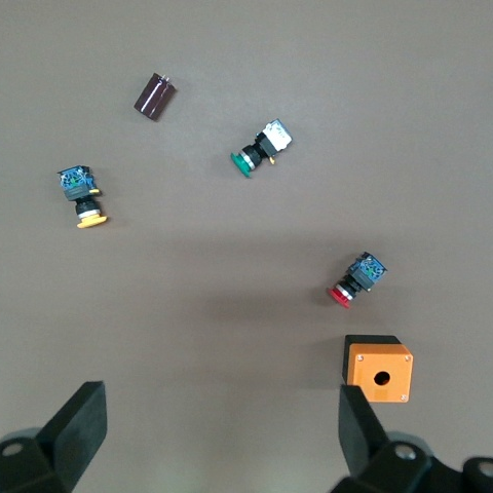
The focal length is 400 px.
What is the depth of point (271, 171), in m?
0.538
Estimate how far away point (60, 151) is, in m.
0.536
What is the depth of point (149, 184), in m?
0.544
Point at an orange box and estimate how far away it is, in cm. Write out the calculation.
Position in the image: (378, 364)
Endpoints: (343, 368), (411, 369)
Size in pixels = √((411 - 343)² + (369 - 368)²) = 68 px
Actual size ≈ 9.0 cm
Distance = focal length × actual size / size in pixels = 400 × 9.0 / 68 = 52.9 cm
